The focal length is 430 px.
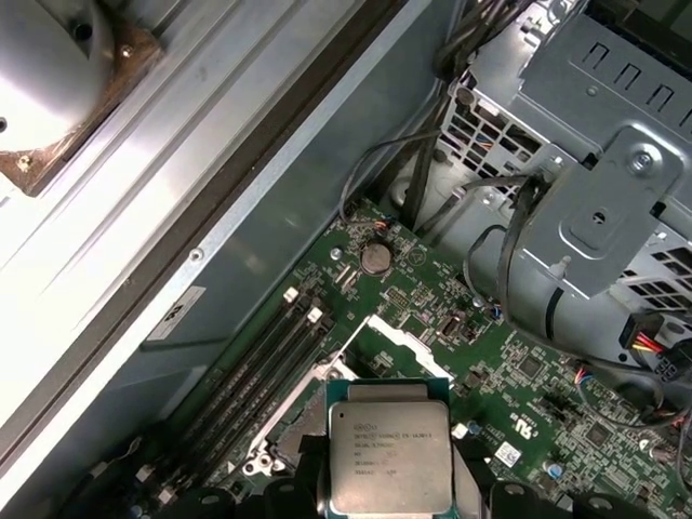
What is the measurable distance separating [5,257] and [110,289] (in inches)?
3.40

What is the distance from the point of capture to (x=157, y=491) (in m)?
0.272

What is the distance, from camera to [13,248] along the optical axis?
318 mm

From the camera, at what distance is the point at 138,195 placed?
12.58 inches

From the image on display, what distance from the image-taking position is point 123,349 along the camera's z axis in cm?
14.5

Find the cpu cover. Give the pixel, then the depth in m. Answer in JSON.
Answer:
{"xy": [402, 338], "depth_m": 0.285}

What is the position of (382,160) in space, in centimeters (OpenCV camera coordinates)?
(2.5, -7.3, 29.9)

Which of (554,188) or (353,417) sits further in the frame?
(554,188)

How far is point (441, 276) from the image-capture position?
0.289 metres

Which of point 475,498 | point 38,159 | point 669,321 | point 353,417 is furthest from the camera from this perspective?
point 38,159

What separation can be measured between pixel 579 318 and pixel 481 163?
4.86 inches

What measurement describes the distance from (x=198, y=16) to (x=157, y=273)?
11.35 inches

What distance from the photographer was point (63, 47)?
11.75 inches

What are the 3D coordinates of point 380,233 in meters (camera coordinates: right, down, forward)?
(0.023, -0.022, 0.295)

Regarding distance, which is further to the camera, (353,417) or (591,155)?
(591,155)

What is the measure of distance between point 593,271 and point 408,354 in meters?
0.125

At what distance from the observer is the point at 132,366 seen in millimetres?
184

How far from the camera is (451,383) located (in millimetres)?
279
